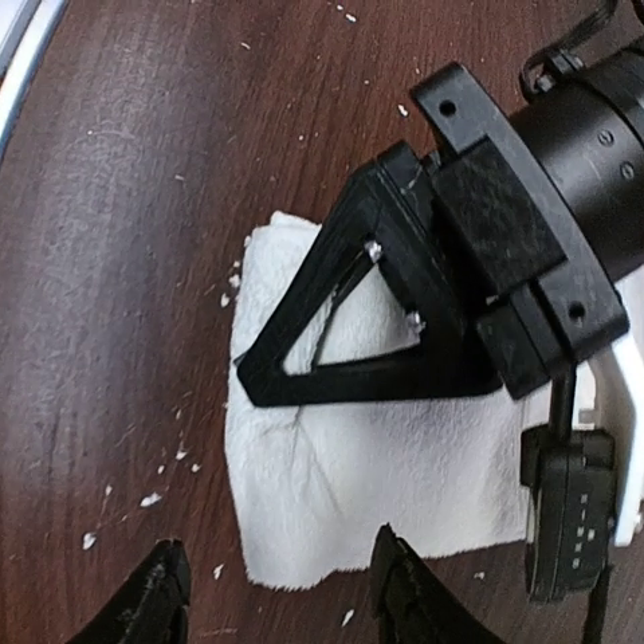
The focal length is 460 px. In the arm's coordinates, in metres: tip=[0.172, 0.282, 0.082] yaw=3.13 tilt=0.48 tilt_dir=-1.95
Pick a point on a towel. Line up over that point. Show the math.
Towel: at (326, 472)
Going straight down, the gripper lands at: (252, 486)
Gap right in the picture ≈ 0.028 m
Gap up in the picture ≈ 0.000 m
Picture right, in the arm's axes = (cos(yaw), sin(yaw)) = (cos(3.13), sin(3.13)) = (-1.000, 0.012)
Picture up, in the arm's axes = (-sin(yaw), cos(yaw)) = (-0.012, -1.000)
Move = gap right × picture right + gap up × picture up = 0.028 × (-1.000, 0.012) + 0.000 × (-0.012, -1.000) = (-0.028, 0.000) m
Goal = tip + move = (0.172, 0.282) + (-0.028, 0.000) = (0.144, 0.282) m
Distance to move = √((-0.028)² + 0.000²) = 0.028 m
Lined up before the move (within 0.02 m)? 0.028 ≥ 0.02, so no
